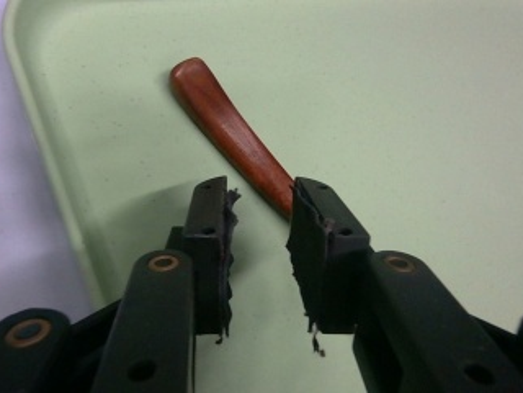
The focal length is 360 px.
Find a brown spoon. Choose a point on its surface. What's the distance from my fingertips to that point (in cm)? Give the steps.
Where the fingertips would meet: at (257, 220), depth ≈ 11.4 cm
Brown spoon: at (200, 94), depth ≈ 12.7 cm
Forward = object depth − fingertip depth = 12.7 − 11.4 = 1.3 cm
Right of the fingertips ≈ -1.9 cm
Down from the fingertips ≈ -4.4 cm
Straight-line distance = √(forward² + right² + down²) = √(1.3² + (-1.9)² + (-4.4)²) = 5.0 cm
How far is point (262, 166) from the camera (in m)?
0.13
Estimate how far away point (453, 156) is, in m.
0.18
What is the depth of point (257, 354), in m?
0.11
